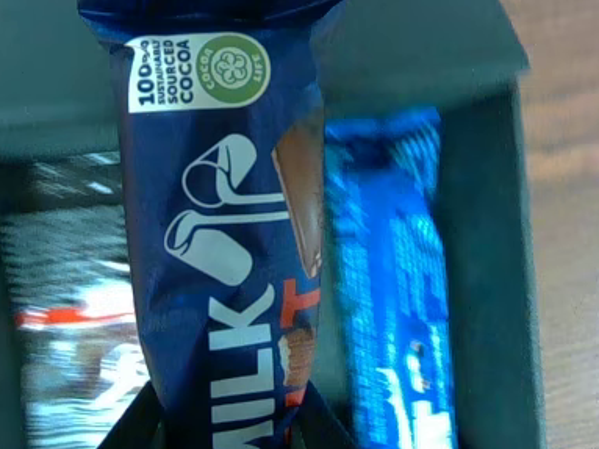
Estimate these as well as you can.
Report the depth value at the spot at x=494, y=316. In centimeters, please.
20.2

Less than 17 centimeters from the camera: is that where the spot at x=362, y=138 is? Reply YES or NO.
NO

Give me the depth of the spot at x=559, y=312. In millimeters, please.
277

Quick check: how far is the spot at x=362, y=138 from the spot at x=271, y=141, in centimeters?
15.5

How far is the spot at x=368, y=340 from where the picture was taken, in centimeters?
21.3

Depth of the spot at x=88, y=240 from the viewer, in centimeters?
20.7

